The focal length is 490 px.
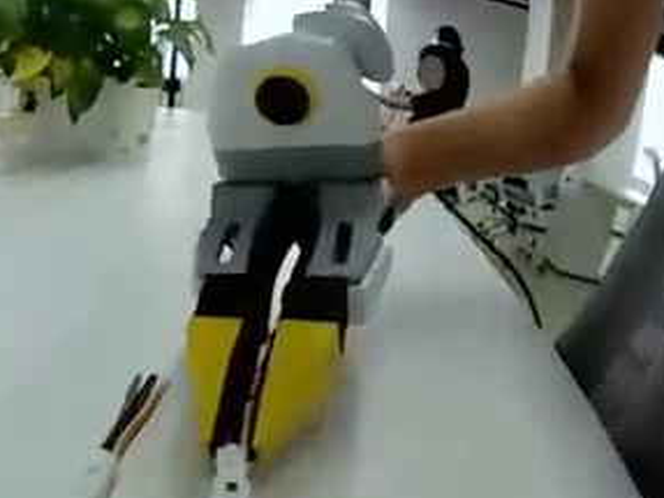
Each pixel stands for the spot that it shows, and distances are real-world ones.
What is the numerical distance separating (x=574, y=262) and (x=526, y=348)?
3281 mm

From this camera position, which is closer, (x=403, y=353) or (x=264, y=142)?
(x=264, y=142)

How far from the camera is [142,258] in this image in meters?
0.342

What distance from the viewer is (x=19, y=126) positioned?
0.567 metres

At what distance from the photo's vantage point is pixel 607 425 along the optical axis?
0.246 metres

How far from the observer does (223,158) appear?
0.223 metres

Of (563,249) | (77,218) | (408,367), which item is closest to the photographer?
(408,367)

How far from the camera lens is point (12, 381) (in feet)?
0.586

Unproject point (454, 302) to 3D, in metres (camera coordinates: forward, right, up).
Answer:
(0.366, 0.095, -0.039)

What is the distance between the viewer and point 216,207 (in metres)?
0.220

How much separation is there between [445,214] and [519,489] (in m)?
0.522

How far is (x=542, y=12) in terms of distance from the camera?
3.904 metres

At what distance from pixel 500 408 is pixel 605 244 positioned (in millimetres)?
3418

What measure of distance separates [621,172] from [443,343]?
173.17 inches

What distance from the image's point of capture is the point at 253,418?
15.0 centimetres

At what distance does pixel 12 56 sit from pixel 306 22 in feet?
1.752

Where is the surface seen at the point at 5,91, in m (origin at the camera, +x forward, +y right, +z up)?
(0.578, -0.466, 0.248)

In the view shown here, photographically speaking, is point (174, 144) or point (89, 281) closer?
point (89, 281)

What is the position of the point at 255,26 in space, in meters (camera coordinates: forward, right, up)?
(4.698, -0.703, 2.334)

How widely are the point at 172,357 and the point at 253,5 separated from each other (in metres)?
5.199

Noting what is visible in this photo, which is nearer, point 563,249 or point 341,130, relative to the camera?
point 341,130

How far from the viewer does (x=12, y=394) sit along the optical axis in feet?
0.557

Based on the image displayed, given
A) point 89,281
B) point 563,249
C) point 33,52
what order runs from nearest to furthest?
point 89,281 < point 33,52 < point 563,249
